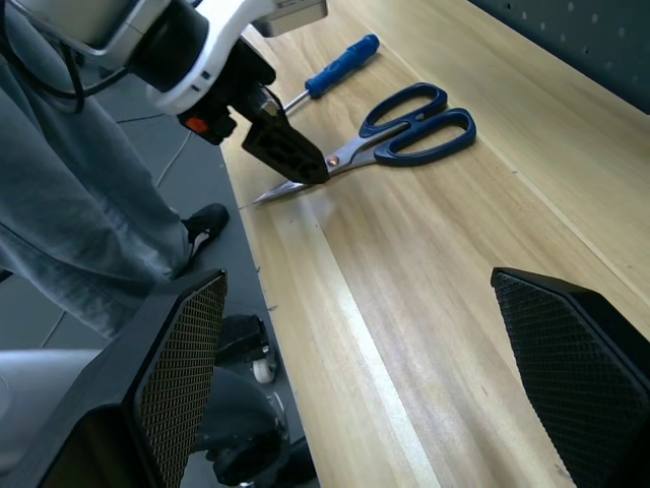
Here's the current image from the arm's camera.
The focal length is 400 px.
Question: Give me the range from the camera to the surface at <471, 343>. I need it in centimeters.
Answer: about 21.5 cm

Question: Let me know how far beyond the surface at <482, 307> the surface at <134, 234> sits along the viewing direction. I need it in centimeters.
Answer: about 76.8 cm

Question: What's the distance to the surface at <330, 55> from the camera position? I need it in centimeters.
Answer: about 40.9 cm

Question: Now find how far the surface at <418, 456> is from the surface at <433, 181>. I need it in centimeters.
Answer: about 17.5 cm

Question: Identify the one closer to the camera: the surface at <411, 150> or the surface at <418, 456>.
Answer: the surface at <418, 456>

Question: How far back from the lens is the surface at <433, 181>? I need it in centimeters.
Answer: about 28.2 cm

